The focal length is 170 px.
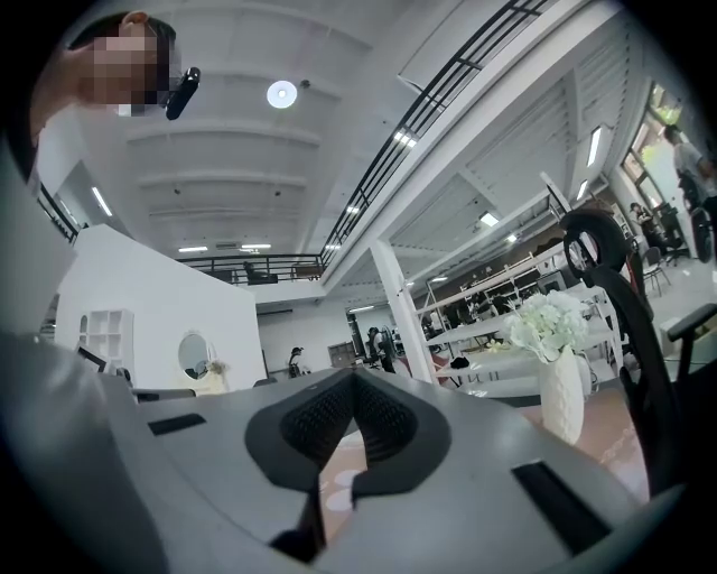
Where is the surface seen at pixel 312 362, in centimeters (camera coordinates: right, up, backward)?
(-132.2, -233.4, -472.8)

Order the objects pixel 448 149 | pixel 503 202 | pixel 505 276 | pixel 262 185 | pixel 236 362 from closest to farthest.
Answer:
pixel 505 276
pixel 448 149
pixel 236 362
pixel 503 202
pixel 262 185

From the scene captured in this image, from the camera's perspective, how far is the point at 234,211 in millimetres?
5154

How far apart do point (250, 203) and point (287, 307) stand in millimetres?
3973

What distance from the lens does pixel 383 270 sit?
8.058 ft

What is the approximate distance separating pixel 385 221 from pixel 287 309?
12.674 feet

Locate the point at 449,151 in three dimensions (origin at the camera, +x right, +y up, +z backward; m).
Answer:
(0.959, 1.362, -1.340)

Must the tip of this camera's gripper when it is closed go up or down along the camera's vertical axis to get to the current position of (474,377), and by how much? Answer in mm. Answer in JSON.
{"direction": "down", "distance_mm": 1477}

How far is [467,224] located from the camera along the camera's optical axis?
10.419 feet

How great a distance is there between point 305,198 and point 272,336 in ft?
15.751

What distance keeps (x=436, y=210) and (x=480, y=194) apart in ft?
2.766

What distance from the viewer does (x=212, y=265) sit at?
11.584 feet

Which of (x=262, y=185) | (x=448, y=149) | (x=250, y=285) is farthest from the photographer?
(x=262, y=185)

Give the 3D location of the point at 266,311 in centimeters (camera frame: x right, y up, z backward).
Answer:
(-264.7, -77.5, -461.2)

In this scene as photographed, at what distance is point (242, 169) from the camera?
3.999m

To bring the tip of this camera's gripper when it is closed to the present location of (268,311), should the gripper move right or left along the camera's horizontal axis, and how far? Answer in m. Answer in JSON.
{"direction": "left", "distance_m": 2.582}

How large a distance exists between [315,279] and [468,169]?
435.1cm

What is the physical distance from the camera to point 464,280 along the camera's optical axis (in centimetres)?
545.8

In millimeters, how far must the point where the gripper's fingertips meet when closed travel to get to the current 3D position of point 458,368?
2240

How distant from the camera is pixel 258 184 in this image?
458.9 centimetres

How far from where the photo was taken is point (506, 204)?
102.29 inches

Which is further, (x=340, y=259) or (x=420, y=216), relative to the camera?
(x=340, y=259)

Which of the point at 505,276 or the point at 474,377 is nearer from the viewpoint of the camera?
the point at 505,276

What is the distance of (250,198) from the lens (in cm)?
496.8

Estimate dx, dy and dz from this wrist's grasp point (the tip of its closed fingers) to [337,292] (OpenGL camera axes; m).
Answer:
(-0.541, -0.164, -4.896)

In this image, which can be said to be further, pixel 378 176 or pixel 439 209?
pixel 378 176

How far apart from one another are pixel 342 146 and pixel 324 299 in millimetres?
4406
